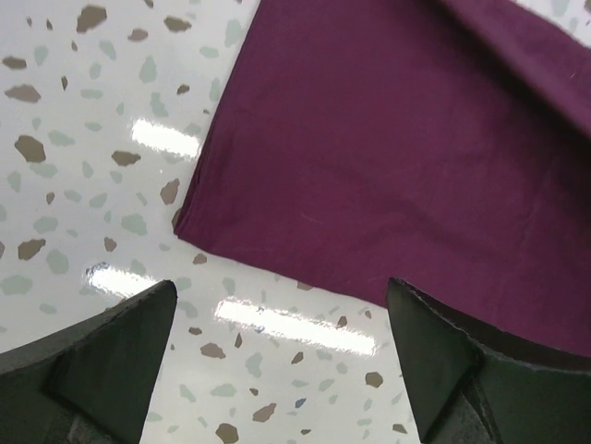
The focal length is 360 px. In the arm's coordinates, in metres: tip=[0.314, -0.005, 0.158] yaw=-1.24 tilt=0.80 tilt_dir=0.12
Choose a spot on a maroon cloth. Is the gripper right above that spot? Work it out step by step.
Maroon cloth: at (392, 138)
Going straight down, the gripper lands at: (249, 244)
Error right in the image ≈ 0.124 m
Error up in the image ≈ 0.091 m
Image right, in the arm's axes = (cos(yaw), sin(yaw)) = (cos(-1.24), sin(-1.24)) = (0.325, -0.946)
Image up, in the arm's axes = (-sin(yaw), cos(yaw)) = (0.946, 0.325)
Move = error right × image right + error up × image up = 0.124 × (0.325, -0.946) + 0.091 × (0.946, 0.325) = (0.126, -0.088) m
Target = tip + move = (0.314, -0.005) + (0.126, -0.088) = (0.440, -0.093) m
Length of the move = √(0.126² + (-0.088)²) = 0.154 m
Lined up (within 0.02 m)? 0.154 ≥ 0.02, so no
